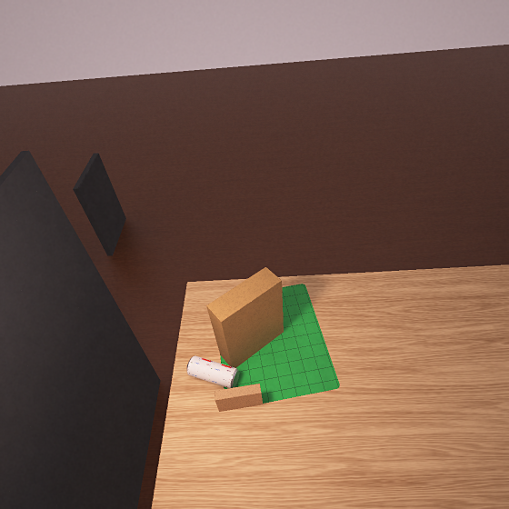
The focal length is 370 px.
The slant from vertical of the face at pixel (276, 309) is 0 degrees.
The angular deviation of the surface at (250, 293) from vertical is 90 degrees.
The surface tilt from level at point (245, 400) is 90 degrees.
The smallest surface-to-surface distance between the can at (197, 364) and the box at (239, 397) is 2.1 centimetres.
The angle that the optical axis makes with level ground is 46 degrees.
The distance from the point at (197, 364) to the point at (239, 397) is 15.2 centimetres.
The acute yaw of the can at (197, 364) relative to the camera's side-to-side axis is 20 degrees.
